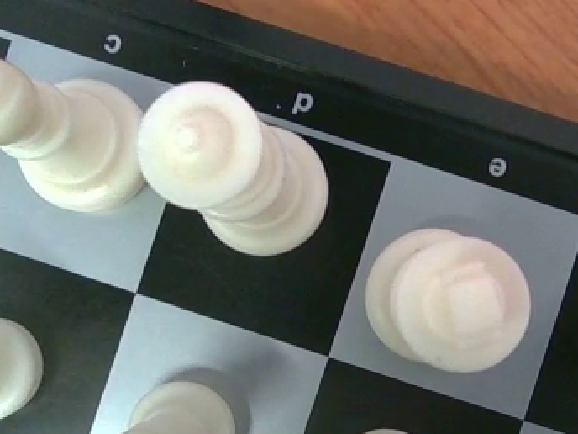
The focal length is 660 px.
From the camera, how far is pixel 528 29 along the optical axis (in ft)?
0.388

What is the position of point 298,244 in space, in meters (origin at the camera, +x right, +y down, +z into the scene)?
(0.002, 0.004, 0.101)

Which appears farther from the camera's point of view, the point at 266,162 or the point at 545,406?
the point at 545,406

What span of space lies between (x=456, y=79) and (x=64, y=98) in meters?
0.066

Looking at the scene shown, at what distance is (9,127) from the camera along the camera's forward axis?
8.0 cm

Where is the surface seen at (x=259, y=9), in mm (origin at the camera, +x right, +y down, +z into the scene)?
(-5, -38, 126)

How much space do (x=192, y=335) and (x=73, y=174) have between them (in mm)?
29

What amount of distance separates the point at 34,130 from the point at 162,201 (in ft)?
0.086

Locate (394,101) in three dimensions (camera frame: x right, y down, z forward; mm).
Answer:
(16, -18, 103)

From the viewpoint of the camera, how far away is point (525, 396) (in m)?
0.095

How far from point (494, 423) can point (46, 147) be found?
7.3cm

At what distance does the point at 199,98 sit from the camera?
0.067 metres

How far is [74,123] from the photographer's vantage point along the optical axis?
92 mm

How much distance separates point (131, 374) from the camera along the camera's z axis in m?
0.104

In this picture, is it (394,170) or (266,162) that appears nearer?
(266,162)

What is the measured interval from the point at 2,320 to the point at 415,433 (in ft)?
0.213

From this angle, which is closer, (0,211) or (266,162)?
(266,162)

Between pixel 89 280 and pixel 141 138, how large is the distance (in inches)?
1.82

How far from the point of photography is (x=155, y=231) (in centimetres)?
10.6

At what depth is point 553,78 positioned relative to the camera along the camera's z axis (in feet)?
0.383

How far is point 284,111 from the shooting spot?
0.106 metres
